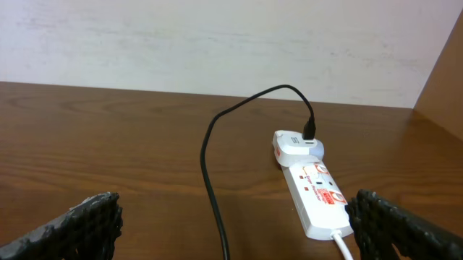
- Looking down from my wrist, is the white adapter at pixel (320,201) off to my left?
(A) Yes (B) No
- (B) No
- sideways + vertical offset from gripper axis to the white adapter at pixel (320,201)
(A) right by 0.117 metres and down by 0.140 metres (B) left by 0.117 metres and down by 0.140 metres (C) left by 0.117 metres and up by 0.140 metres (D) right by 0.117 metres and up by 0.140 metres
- (A) right by 0.117 metres and down by 0.140 metres
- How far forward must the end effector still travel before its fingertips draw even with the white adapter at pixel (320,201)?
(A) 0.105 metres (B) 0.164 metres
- (B) 0.164 metres
